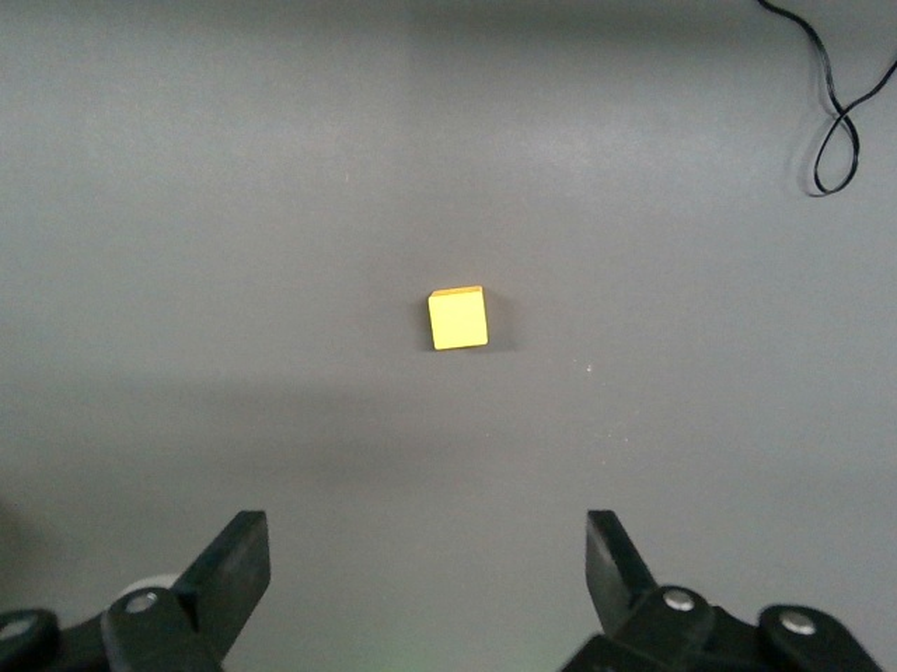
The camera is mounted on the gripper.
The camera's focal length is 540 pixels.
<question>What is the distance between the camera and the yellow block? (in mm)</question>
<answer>about 505 mm</answer>
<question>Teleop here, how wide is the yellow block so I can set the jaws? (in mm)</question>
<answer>about 50 mm</answer>
